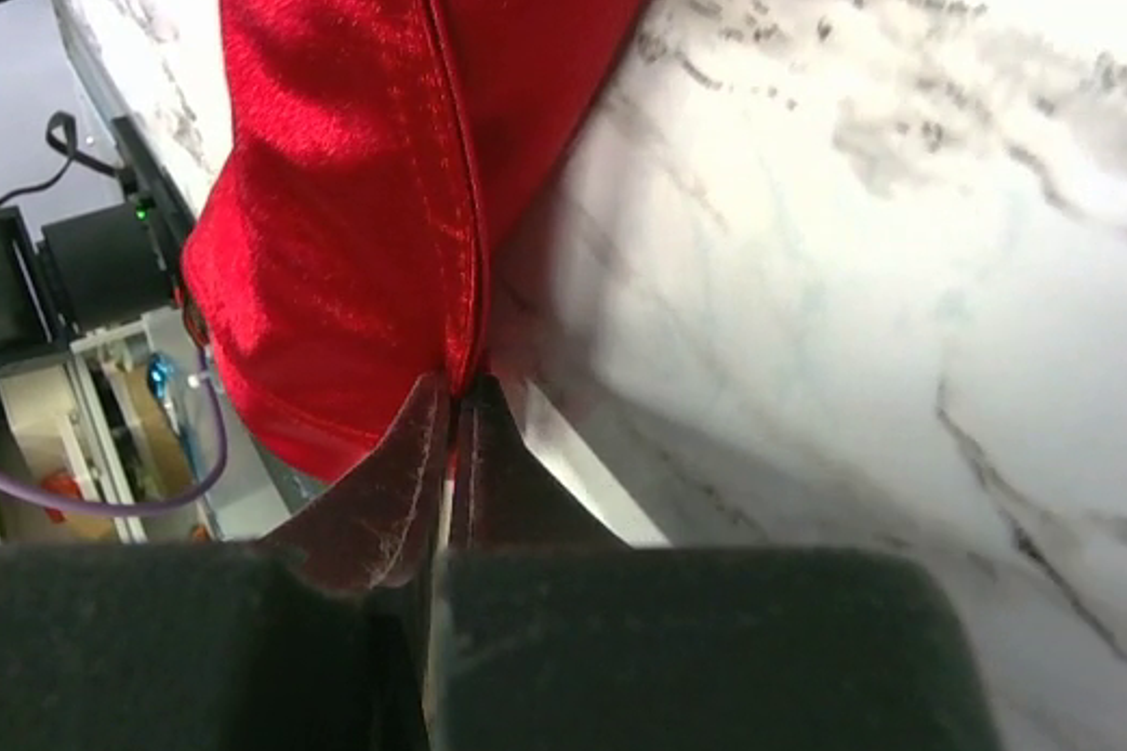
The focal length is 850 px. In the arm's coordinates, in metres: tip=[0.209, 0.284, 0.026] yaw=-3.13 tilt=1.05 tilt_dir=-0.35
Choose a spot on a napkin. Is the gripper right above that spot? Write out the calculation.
Napkin: at (360, 85)
Spot straight below the gripper: (528, 367)
Error right in the image ~ 0.008 m (measured in the arm's xy plane; from this camera angle, the point appears left of the landing spot)
Error up in the image ~ 0.061 m
Image right, in the arm's axes = (cos(yaw), sin(yaw)) = (cos(-3.13), sin(-3.13)) = (-1.000, -0.012)
Image up, in the arm's axes = (-sin(yaw), cos(yaw)) = (0.012, -1.000)
Move = error right * image right + error up * image up = 0.008 * (-1.000, -0.012) + 0.061 * (0.012, -1.000) = (-0.007, -0.061) m
Goal = tip + move = (0.209, 0.284) + (-0.007, -0.061) = (0.202, 0.223) m
Distance to move = sqrt((-0.007)**2 + (-0.061)**2) = 0.061 m
Lined up (within 0.02 m)? 0.061 >= 0.02, so no
